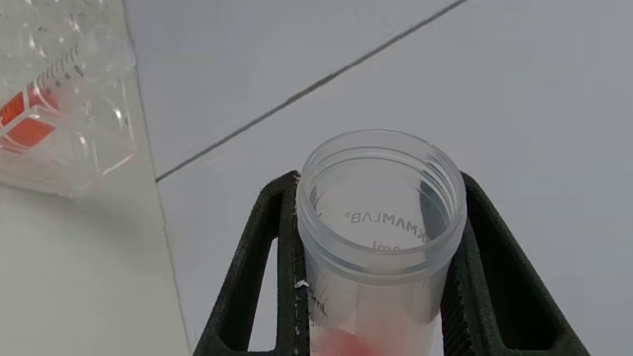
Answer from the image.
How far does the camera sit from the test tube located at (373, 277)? Approximately 9.7 centimetres.
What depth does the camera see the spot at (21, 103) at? Maybe 32.8 centimetres.
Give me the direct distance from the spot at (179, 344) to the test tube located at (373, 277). ~37.4 centimetres
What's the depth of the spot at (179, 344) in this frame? Estimated at 43.0 centimetres.
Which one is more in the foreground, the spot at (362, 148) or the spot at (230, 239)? The closer one is the spot at (362, 148).
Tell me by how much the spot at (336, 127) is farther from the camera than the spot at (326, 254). The gap is 32.1 centimetres.
